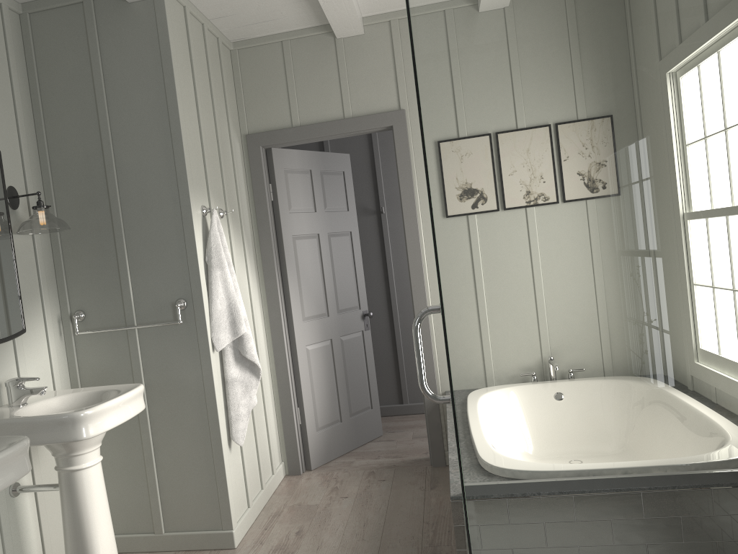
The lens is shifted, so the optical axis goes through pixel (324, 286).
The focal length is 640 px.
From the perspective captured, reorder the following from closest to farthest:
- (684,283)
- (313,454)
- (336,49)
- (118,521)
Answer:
1. (684,283)
2. (118,521)
3. (336,49)
4. (313,454)

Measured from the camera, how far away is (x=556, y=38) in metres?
0.99

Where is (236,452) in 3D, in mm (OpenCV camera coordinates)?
(-458, 862, 3318)

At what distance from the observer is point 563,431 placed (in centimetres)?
103

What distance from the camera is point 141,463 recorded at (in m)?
3.19

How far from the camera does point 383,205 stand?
520 cm

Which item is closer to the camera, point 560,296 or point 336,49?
point 560,296

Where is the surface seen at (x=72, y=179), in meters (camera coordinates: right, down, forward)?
(-1.25, -0.53, 3.16)

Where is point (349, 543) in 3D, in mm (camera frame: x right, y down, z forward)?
(116, 1219, 3030)

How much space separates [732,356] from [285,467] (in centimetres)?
344

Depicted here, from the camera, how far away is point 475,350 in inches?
41.1

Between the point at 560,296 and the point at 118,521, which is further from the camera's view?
the point at 118,521

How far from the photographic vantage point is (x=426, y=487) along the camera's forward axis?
3613 millimetres

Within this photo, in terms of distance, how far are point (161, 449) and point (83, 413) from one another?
86 cm

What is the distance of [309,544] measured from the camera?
3072mm

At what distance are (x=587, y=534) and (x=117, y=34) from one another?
2.97 meters

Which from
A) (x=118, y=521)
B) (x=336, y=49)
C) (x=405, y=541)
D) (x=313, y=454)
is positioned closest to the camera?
(x=405, y=541)

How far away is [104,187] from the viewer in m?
3.14

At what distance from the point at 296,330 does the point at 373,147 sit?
187cm

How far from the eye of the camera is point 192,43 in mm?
3320

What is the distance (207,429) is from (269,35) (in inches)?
95.4

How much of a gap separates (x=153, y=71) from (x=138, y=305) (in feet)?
3.71

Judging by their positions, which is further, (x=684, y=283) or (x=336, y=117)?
(x=336, y=117)
